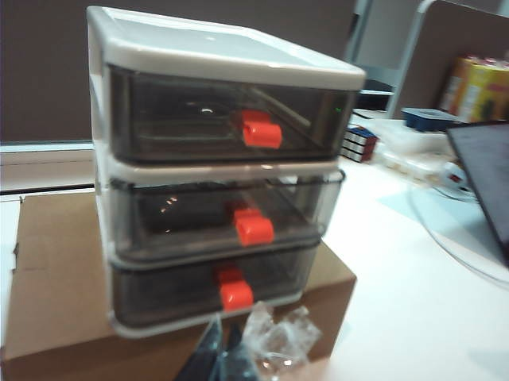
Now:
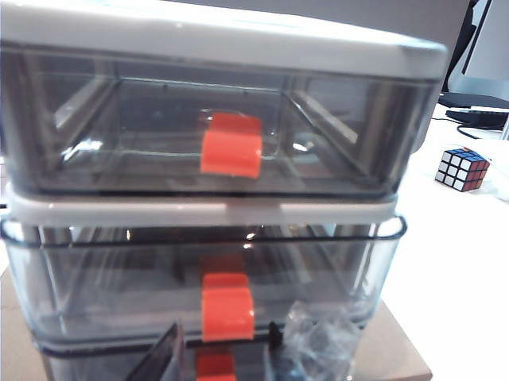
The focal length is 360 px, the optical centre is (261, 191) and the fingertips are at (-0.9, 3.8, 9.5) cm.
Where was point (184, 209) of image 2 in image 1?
[224, 170]
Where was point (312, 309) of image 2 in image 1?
[290, 234]
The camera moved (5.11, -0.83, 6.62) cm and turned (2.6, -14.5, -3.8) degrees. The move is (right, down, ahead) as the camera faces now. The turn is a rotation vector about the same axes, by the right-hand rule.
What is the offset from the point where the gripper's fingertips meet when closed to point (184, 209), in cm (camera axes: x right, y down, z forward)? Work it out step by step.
In image 1: (224, 170)
Lens distortion: small
Corrected for the turn = (224, 170) rotated by (-2.6, 14.5, 3.8) degrees = (317, 187)
Shift in x = 317 - 184 = 133 px
Pixels from centre = 317 - 261 = 56 px
Depth = (focal length × move right - pixels from centre × move ahead) / shift = (360 × 5.11 - 56 × 6.62) / 133 = (1839.6 - 370.72) / 133 = 1468.88 / 133 = 11.0 cm
Right of the camera = (x - centre x) × depth / focal length = (184 - 261) × 11.0 / 360 = -2.4 cm
Down from the camera = (y - centre y) × depth / focal length = (209 - 191) × 11.0 / 360 = 0.6 cm
Offset = (right, down, depth) - fingertips = (-2.4, 0.6, 11.0) - (-0.9, 3.8, 9.5) = (-1.5, -3.2, 1.5) cm
Would the fingertips close on that exact spot? no
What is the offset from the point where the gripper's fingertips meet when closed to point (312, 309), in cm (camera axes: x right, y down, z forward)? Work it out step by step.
In image 1: (290, 234)
Lens distortion: small
Corrected for the turn = (290, 234) rotated by (-2.6, 14.5, 3.8) degrees = (382, 259)
Shift in x = 382 - 312 = 70 px
Pixels from centre = 382 - 261 = 121 px
Depth = (focal length × move right - pixels from centre × move ahead) / shift = (360 × 5.11 - 121 × 6.62) / 70 = (1839.6 - 801.02) / 70 = 1038.58 / 70 = 14.8 cm
Right of the camera = (x - centre x) × depth / focal length = (312 - 261) × 14.8 / 360 = 2.1 cm
Down from the camera = (y - centre y) × depth / focal length = (309 - 191) × 14.8 / 360 = 4.9 cm
Offset = (right, down, depth) - fingertips = (2.1, 4.9, 14.8) - (-0.9, 3.8, 9.5) = (3.0, 1.1, 5.3) cm
Would the fingertips close on that exact spot? no
